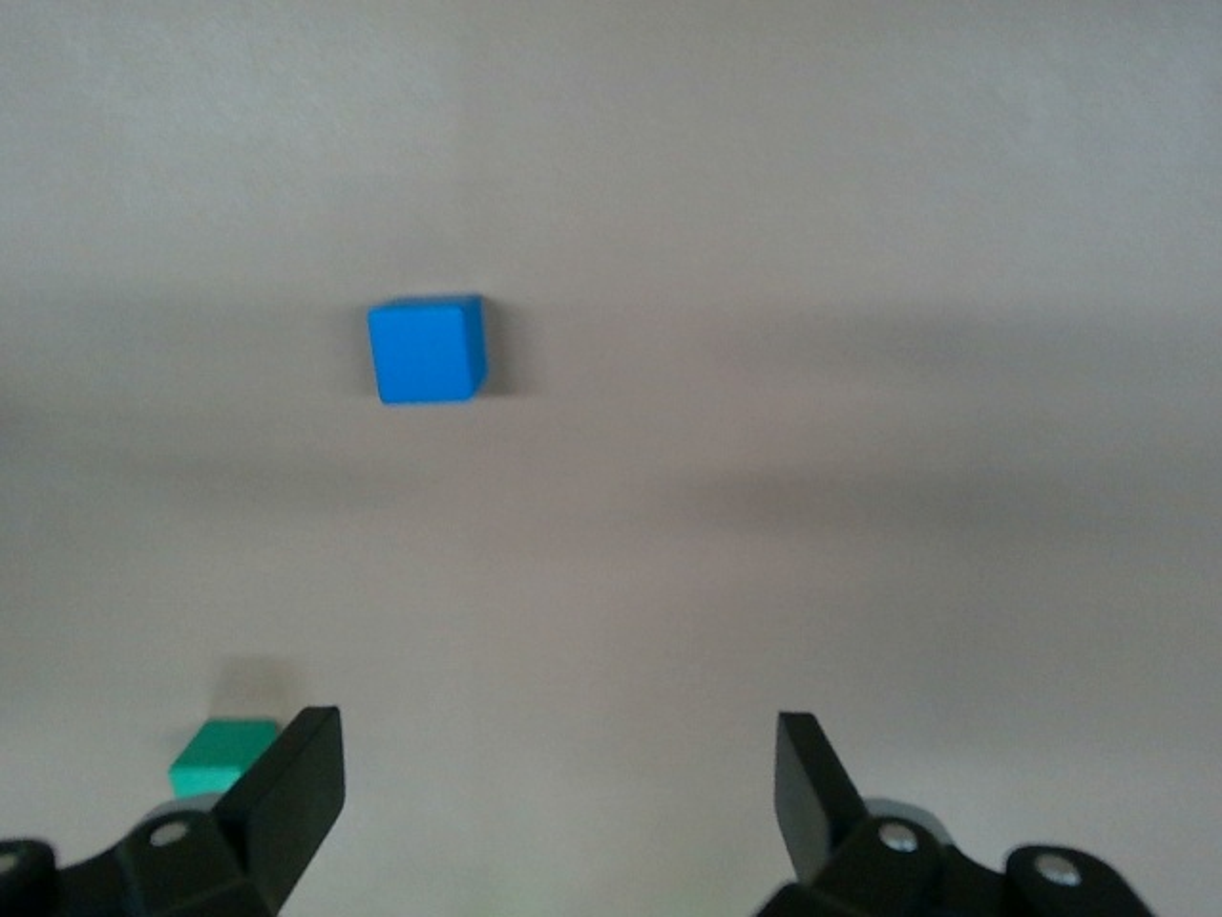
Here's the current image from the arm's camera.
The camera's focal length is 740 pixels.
Check whether the blue block measures more than 1.5 inches from side to side. Format: JSON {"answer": true}
Is the green cube nearer the camera than the blue block, or is it the reverse? Format: JSON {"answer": "blue block"}
